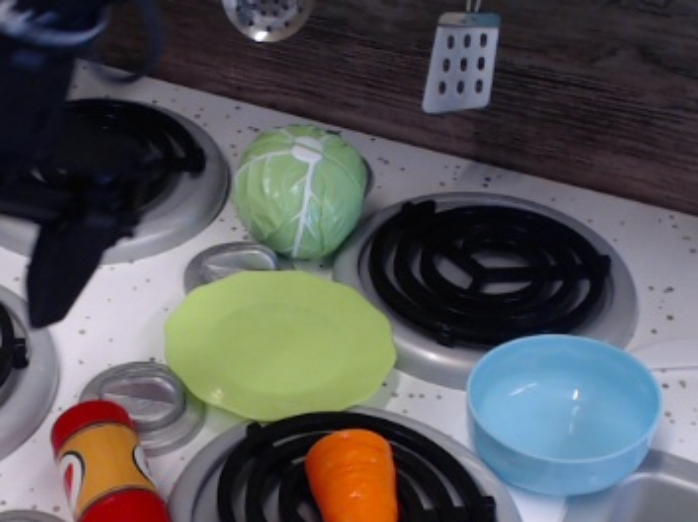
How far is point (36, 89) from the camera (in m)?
0.34
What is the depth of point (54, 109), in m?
0.35
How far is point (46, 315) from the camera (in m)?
0.41
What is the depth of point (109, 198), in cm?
38.4
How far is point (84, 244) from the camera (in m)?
0.39
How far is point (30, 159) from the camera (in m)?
0.36
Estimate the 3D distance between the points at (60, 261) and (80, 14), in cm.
8.6
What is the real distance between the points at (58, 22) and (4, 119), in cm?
3.7
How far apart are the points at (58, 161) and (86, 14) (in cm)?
4.7
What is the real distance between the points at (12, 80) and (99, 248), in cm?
6.6
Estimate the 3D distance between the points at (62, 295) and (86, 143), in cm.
5.3
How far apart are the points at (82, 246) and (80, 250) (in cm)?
0.2
